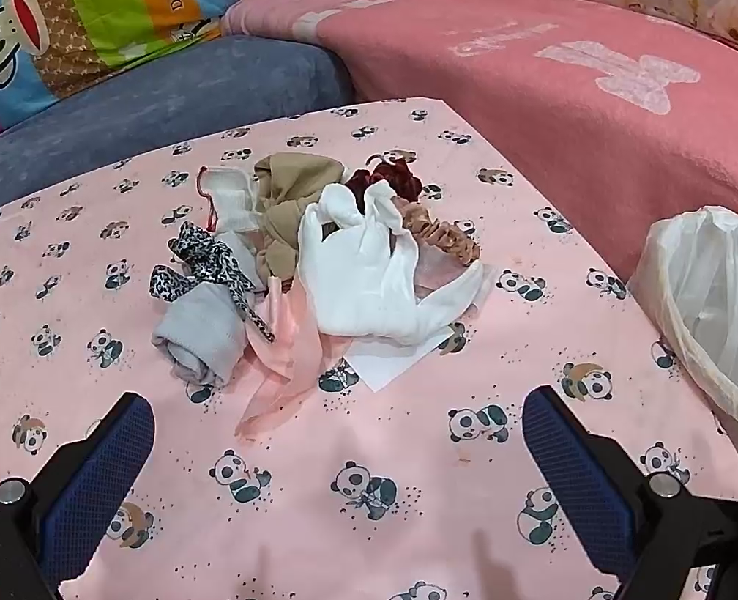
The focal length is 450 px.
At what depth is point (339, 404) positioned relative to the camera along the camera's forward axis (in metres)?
0.262

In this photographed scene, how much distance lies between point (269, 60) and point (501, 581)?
0.857 meters

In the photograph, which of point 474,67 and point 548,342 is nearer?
point 548,342

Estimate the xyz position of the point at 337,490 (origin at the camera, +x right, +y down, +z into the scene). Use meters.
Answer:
(-0.015, 0.102, 0.227)

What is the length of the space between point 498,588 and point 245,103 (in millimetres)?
756

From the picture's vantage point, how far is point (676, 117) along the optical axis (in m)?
0.414

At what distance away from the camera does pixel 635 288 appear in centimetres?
32.4

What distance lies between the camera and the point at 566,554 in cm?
18.9

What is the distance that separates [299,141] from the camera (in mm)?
480

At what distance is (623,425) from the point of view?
0.234 metres

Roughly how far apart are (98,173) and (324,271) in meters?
0.414

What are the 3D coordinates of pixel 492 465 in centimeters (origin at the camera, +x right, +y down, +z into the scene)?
(6.8, 9.1, 22.9)

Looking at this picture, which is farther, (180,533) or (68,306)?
(68,306)

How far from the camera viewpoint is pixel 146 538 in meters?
0.205

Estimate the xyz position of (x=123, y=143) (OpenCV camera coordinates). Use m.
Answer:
(-0.371, -0.232, 0.580)

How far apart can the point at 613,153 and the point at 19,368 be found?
0.639m

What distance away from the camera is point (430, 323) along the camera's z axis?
10.94 inches

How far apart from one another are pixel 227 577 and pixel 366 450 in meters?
0.105

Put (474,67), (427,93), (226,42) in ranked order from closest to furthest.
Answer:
(474,67) < (427,93) < (226,42)

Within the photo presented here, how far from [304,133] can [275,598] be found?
459 mm

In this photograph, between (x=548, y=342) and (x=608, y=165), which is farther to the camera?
(x=608, y=165)

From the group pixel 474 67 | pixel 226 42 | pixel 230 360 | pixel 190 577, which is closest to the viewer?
pixel 190 577

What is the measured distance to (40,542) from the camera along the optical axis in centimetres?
5.6
